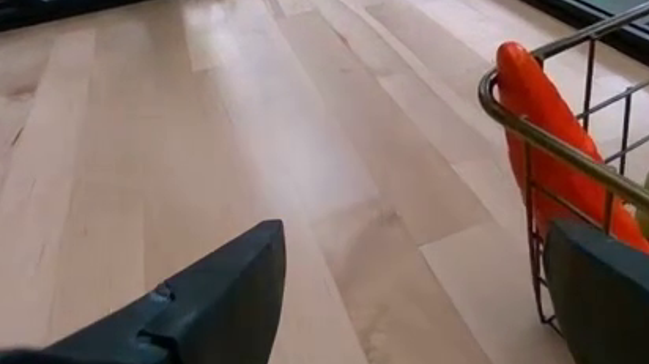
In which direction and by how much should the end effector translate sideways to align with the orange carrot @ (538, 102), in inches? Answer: Right 1.7in.
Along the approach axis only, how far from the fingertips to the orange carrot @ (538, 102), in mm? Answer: ~54mm.
